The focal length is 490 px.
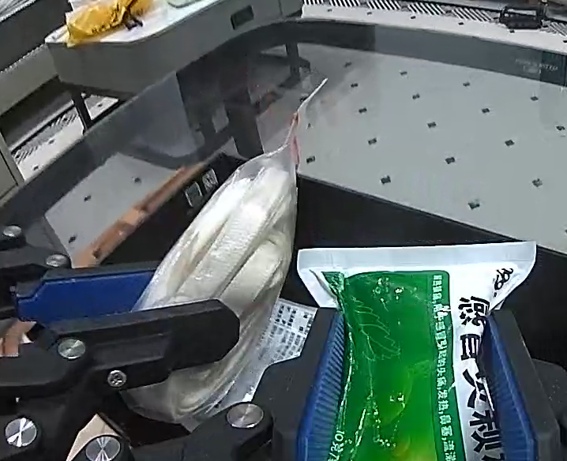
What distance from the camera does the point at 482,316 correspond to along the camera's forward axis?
0.363ft

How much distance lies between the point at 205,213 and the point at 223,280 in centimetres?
2.0

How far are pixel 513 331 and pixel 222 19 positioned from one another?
1.153 m

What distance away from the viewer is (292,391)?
0.308 feet

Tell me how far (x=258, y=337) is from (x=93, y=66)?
1.192m

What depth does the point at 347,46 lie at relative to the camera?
1.747 feet

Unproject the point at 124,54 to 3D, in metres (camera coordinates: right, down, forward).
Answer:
(-0.385, -0.386, 1.025)

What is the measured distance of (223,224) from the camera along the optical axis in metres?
0.136

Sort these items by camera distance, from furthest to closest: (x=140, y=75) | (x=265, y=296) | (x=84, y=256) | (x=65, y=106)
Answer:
(x=65, y=106)
(x=140, y=75)
(x=84, y=256)
(x=265, y=296)

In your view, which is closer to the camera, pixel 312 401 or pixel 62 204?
pixel 312 401

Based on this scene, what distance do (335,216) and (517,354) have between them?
111mm

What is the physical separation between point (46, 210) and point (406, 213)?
36.3cm

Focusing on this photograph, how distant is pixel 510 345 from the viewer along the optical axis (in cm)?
9.4

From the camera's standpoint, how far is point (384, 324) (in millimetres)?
121

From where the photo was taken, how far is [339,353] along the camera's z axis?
11.6 centimetres

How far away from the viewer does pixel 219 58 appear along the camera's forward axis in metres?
0.554

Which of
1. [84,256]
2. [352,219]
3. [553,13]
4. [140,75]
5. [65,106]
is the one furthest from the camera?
[65,106]

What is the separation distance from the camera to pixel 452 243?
0.528 ft

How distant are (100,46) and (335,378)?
3.792 ft

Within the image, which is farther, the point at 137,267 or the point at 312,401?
the point at 137,267

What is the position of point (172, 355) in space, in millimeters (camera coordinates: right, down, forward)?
(-31, 33, 124)

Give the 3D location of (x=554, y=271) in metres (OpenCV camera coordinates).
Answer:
(0.087, 0.015, 0.140)

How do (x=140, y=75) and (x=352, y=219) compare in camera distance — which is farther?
(x=140, y=75)
